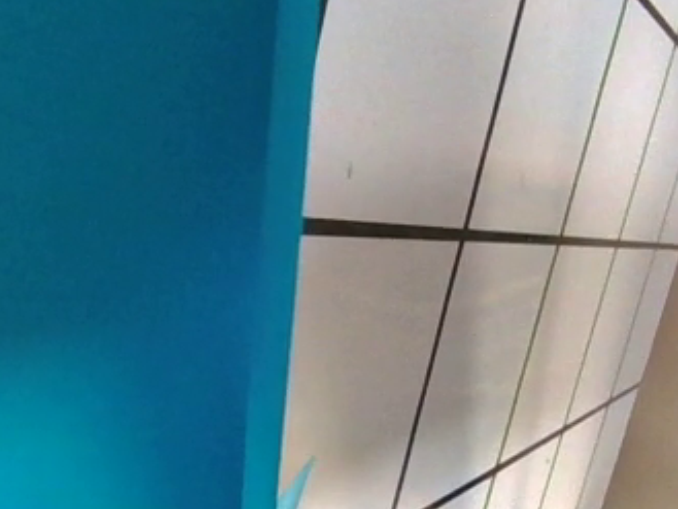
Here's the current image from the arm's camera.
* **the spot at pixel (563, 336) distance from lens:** 392 millimetres
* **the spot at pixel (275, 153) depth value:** 144 millimetres
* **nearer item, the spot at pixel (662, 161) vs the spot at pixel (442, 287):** the spot at pixel (442, 287)
